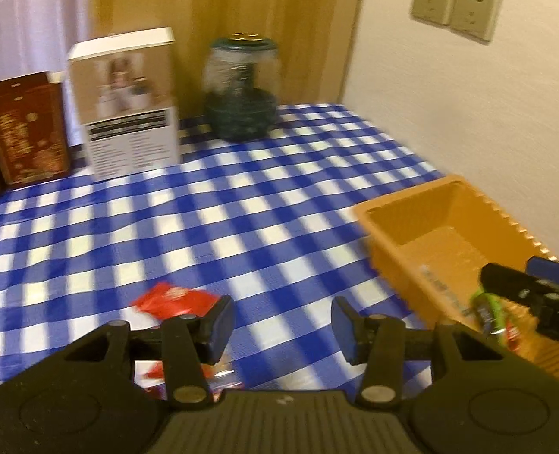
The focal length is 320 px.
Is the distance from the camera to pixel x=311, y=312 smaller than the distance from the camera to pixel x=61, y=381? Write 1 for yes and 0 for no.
0

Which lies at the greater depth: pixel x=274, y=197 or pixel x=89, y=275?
pixel x=274, y=197

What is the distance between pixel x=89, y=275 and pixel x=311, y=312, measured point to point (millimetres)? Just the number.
228

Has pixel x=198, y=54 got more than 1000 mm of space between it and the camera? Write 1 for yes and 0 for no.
0

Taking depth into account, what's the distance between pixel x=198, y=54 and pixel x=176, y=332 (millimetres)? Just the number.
526

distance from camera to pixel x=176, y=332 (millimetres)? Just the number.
89

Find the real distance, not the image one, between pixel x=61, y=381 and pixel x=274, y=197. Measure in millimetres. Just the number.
372

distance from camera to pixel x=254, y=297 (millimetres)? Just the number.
300

